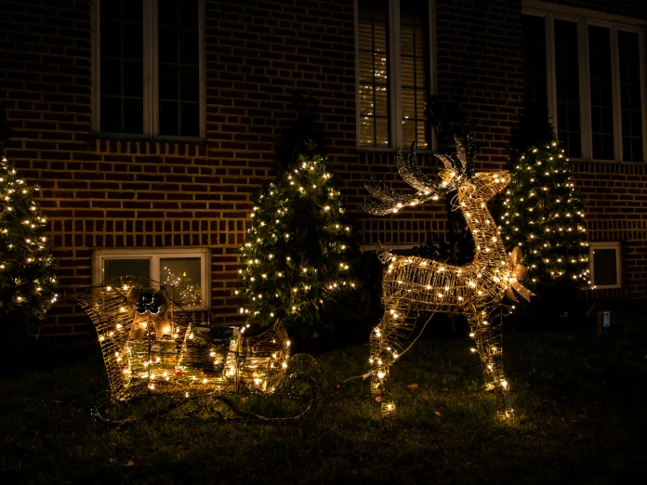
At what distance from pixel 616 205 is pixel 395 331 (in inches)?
234

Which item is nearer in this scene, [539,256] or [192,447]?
[192,447]

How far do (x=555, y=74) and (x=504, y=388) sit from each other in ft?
20.1

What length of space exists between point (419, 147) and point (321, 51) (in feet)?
6.08

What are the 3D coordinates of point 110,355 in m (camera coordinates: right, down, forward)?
(-1.54, 0.81, 3.96)

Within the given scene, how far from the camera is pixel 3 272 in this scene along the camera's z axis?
4.77m

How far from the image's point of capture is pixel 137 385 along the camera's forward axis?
390cm

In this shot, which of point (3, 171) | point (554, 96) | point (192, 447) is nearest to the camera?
point (192, 447)

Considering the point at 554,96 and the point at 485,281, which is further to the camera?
the point at 554,96

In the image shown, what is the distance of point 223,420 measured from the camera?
3.83 m

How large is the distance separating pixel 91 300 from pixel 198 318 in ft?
6.45

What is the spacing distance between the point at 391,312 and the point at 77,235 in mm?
3649

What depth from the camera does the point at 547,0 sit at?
8.16 meters

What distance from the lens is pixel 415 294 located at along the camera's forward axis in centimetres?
392

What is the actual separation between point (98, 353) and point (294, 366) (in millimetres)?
2753

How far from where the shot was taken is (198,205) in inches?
247

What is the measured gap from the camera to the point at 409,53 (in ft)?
24.6

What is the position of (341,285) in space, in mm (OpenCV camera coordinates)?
(183, 435, 5527)

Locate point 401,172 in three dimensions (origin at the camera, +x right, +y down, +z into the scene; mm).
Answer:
(578, -523, 4081)

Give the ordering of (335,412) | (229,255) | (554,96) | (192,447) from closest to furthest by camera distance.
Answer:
(192,447) < (335,412) < (229,255) < (554,96)

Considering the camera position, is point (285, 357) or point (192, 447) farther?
point (285, 357)

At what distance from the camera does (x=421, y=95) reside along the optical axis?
758 cm

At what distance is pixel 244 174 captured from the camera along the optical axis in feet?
21.2
